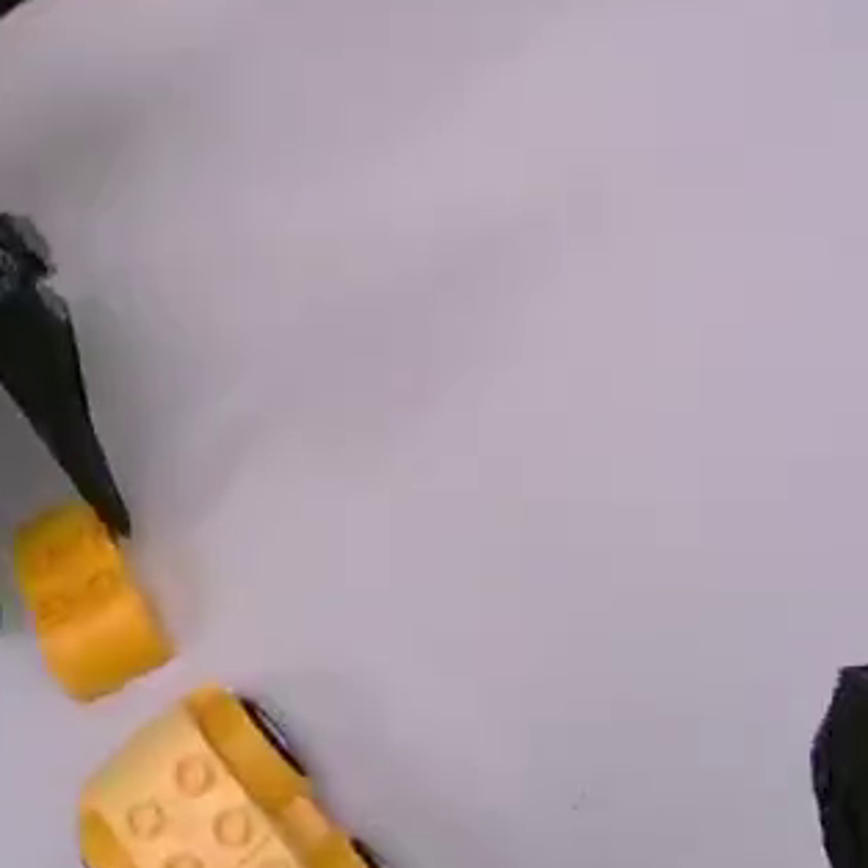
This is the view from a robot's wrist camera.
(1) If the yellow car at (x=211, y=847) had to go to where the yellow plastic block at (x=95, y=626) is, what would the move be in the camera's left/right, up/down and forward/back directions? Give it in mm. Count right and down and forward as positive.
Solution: -38, -41, 51
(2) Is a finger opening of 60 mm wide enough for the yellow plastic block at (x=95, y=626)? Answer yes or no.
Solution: yes
